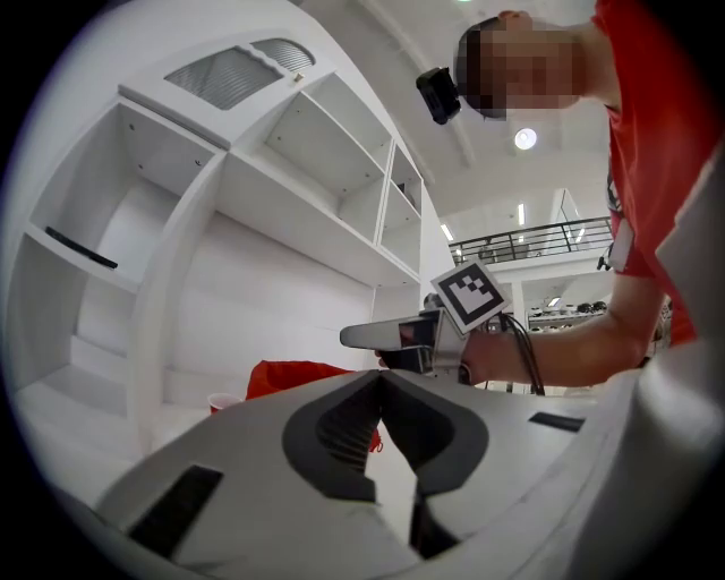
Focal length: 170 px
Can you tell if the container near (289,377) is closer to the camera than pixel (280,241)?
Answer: Yes.
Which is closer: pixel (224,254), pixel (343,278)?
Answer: Pixel (224,254).
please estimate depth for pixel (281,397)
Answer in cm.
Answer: 6.6cm.
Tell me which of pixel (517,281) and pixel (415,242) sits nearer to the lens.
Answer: Pixel (415,242).
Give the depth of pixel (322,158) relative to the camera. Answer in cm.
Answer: 49.0cm.
